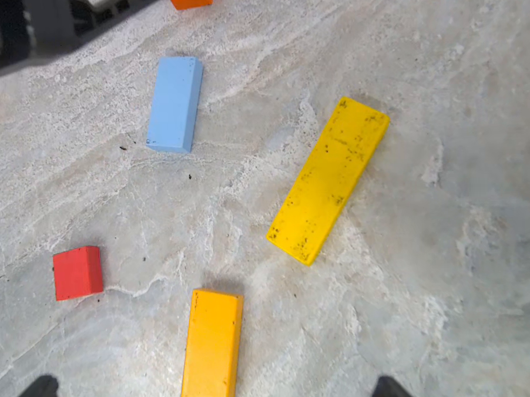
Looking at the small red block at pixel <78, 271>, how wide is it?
3.4 cm
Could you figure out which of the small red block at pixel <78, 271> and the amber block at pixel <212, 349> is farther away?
the small red block
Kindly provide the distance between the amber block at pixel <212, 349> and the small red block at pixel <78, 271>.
10.5 cm
